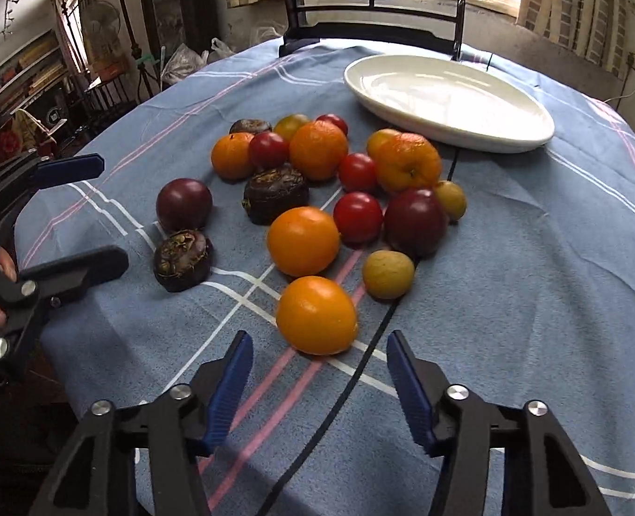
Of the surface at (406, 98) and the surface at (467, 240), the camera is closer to the surface at (467, 240).
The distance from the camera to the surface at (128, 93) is 211.6 cm.
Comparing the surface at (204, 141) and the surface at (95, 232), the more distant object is the surface at (204, 141).
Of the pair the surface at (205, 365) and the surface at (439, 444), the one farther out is the surface at (205, 365).
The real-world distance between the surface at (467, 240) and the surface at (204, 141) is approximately 26.7 cm.
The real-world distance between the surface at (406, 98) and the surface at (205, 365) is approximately 33.8 cm.
